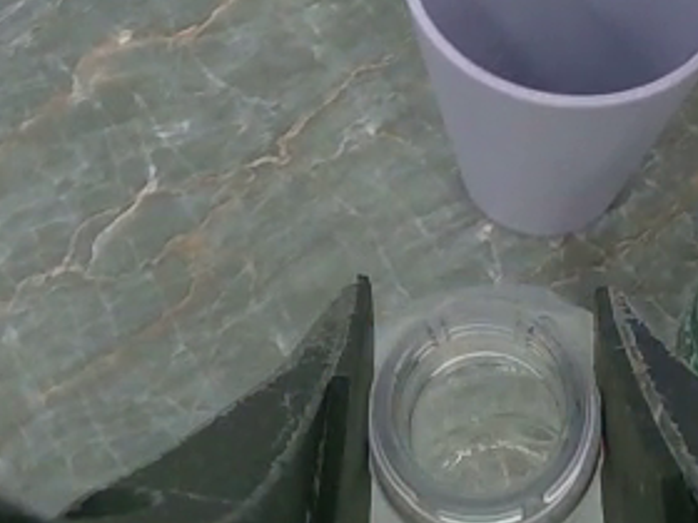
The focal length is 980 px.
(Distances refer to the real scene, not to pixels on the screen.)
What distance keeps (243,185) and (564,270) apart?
4.75 inches

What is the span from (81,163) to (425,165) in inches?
4.97

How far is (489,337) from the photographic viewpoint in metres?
0.16

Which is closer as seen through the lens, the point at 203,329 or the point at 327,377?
the point at 327,377

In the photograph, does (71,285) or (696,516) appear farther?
(71,285)

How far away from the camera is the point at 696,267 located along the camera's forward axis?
33.4 cm

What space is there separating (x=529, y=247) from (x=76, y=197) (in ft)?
0.54

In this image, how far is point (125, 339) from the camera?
0.35m

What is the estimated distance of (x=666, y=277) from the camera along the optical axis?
0.33 meters

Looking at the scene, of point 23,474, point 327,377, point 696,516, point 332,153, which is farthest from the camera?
point 332,153

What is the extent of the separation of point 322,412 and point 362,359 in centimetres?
2.0

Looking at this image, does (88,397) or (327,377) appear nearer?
(327,377)

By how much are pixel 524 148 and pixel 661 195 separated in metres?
0.11

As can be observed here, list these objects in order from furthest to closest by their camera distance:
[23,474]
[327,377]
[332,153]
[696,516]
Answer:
[332,153] → [23,474] → [327,377] → [696,516]

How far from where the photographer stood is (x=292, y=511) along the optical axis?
8.3cm

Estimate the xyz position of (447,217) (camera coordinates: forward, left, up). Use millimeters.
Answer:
(351, -36, 16)

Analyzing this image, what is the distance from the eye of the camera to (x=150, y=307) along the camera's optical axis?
354 mm

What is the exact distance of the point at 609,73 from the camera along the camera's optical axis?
327 mm

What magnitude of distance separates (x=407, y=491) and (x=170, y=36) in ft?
0.93

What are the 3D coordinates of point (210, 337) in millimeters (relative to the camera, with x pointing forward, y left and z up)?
(348, 46, -25)

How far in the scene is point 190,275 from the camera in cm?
35.6

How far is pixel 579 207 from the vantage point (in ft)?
1.03

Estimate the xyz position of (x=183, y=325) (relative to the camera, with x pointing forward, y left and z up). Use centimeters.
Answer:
(35.0, 5.5, -2.1)
